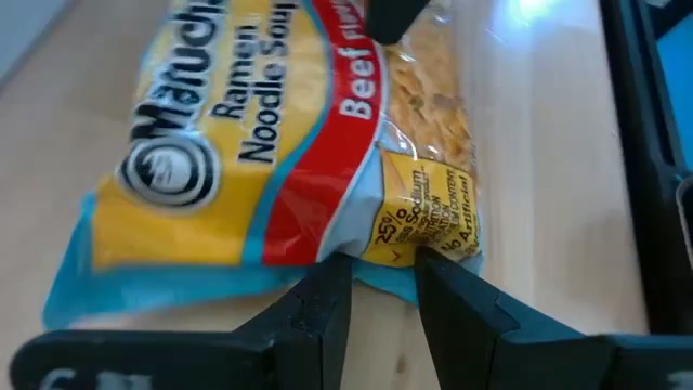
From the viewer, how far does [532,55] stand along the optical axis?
0.189 metres

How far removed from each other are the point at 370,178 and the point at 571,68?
0.164m

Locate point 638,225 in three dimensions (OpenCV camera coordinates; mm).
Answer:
(130, 12, 156)

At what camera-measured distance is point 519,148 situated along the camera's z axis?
0.161 meters

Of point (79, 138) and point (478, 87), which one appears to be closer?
point (79, 138)

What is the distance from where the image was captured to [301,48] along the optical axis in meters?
0.110

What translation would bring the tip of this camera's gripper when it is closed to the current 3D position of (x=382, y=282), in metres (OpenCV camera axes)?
(0.000, 0.008, 0.003)

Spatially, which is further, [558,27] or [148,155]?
[558,27]

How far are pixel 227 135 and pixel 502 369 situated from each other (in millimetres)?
81

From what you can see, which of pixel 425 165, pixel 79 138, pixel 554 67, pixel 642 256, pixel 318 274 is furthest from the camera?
pixel 554 67

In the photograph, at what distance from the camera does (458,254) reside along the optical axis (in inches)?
4.28

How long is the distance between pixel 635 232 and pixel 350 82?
0.146 m

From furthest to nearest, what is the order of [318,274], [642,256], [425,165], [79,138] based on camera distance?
[642,256] > [79,138] > [425,165] > [318,274]

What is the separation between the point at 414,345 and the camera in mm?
119

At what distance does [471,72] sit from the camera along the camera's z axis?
0.176m

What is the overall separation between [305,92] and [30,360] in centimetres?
8.5

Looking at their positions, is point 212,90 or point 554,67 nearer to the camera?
point 212,90

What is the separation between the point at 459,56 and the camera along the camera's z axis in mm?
179

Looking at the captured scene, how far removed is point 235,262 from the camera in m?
0.093

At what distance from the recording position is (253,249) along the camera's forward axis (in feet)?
0.306

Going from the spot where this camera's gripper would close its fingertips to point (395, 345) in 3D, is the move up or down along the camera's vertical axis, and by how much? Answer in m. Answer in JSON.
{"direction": "down", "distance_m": 0.030}

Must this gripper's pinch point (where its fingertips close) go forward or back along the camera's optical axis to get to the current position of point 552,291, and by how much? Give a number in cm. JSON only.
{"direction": "forward", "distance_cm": 2.6}

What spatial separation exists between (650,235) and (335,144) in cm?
14.8

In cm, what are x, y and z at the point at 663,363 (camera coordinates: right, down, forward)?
(3.1, 1.6, 3.5)

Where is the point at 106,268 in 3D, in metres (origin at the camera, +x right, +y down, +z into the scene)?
(-0.061, 0.018, 0.088)

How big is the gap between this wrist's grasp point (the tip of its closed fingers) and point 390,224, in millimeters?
17

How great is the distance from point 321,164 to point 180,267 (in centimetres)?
4.6
